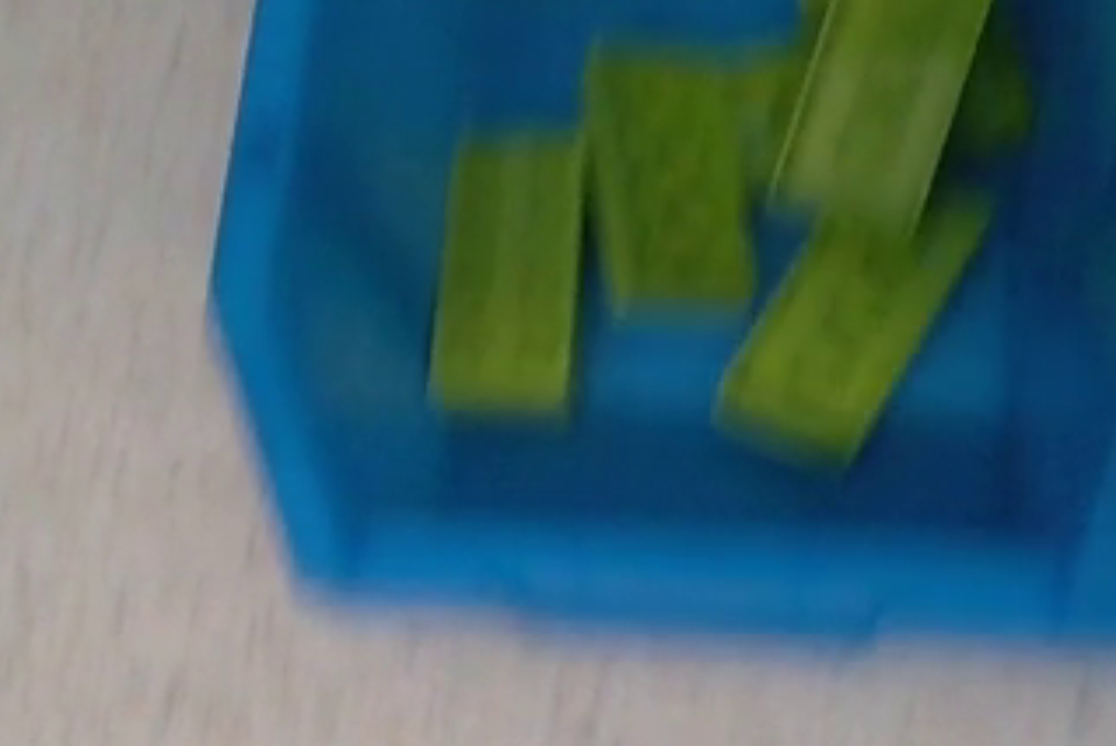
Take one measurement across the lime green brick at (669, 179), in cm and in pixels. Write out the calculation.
True span ≈ 3.4 cm
Edges: (594, 187), (744, 173)
Apparent span = √((744 - 594)² + (187 - 173)²) = 151 px
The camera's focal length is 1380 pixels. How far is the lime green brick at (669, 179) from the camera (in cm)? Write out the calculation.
Distance from the camera = focal length × true span / apparent span = 1380 × 3.4 / 151 = 31.1 cm
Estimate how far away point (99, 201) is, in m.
0.375
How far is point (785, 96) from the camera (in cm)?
31.3
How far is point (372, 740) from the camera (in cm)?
31.8
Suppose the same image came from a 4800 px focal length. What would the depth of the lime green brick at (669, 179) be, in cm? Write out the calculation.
Distance from the camera = focal length × true span / apparent span = 4800 × 3.4 / 151 = 108.1 cm
